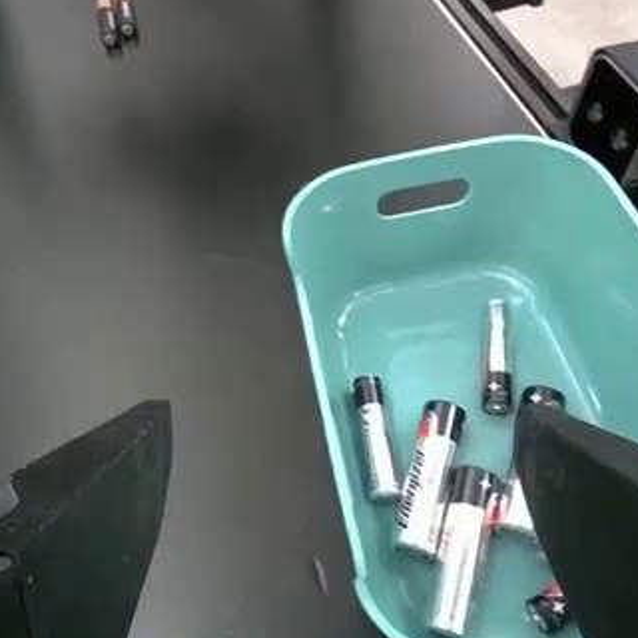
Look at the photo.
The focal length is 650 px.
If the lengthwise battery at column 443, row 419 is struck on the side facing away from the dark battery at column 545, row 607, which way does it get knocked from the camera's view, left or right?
right

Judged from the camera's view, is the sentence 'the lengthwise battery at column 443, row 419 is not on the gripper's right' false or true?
false

